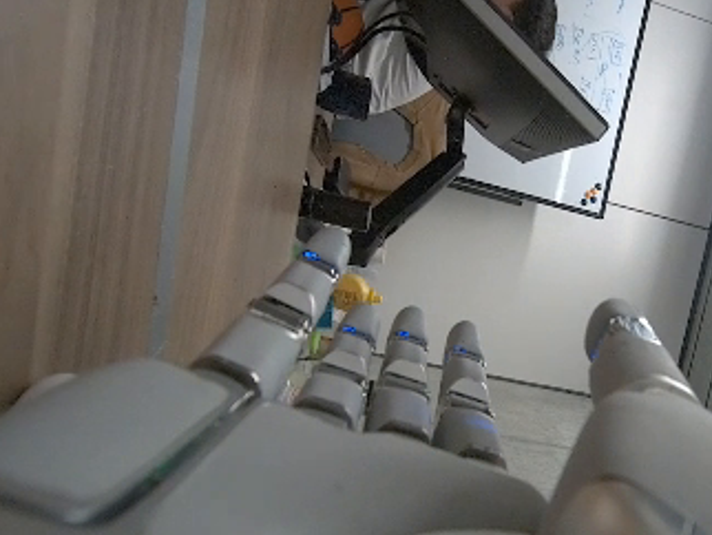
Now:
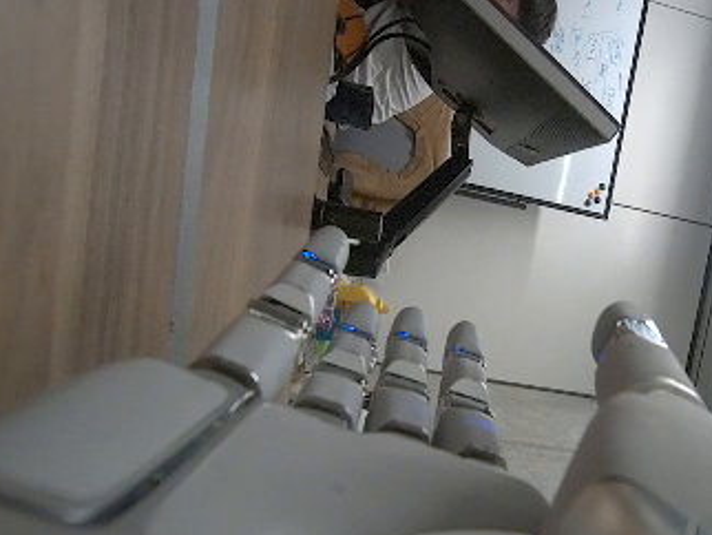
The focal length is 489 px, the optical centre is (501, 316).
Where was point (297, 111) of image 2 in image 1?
[287, 98]
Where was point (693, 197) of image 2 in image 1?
[689, 199]
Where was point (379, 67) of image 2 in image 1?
[377, 59]
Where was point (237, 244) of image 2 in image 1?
[223, 225]
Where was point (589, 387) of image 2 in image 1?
[583, 385]
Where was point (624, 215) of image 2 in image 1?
[620, 215]
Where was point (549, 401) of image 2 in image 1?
[541, 397]
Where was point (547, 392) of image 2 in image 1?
[540, 388]
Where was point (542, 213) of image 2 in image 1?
[539, 210]
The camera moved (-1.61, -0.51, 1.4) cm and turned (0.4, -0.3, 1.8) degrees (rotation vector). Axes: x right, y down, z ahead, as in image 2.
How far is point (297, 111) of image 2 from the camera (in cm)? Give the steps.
Match in image 1: (287, 98)
Lens distortion: small, but non-square pixels can throw off triangulation
Estimated depth ≈ 40.5 cm
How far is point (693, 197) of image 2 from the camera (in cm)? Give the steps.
Match in image 1: (689, 199)
Lens distortion: small, but non-square pixels can throw off triangulation
Estimated depth ≈ 232.1 cm
